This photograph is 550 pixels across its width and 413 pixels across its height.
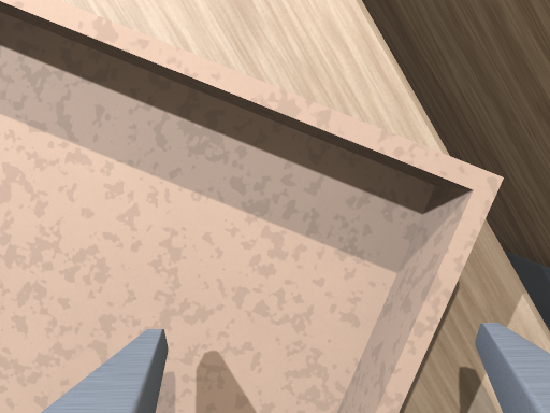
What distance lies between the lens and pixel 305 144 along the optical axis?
12.3cm

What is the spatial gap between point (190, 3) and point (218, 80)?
4.1 centimetres

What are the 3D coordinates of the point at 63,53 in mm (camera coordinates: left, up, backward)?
(57, 41, -124)

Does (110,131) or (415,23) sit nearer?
(110,131)

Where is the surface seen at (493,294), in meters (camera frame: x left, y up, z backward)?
(-0.061, -0.024, -0.127)

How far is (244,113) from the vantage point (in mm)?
123

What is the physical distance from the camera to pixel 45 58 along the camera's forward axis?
0.124 meters

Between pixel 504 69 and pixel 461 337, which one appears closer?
pixel 461 337

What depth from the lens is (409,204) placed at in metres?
0.123

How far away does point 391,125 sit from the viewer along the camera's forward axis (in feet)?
0.409

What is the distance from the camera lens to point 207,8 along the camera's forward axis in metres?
0.124

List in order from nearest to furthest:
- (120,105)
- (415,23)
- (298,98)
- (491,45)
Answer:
(298,98)
(120,105)
(491,45)
(415,23)

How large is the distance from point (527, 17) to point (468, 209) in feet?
1.590

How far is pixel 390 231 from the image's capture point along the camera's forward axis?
4.88 inches

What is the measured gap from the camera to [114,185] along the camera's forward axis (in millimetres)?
126

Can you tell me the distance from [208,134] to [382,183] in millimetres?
49

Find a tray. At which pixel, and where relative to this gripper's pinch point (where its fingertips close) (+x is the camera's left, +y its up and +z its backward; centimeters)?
[212,227], offset (2.9, 2.6, -1.2)
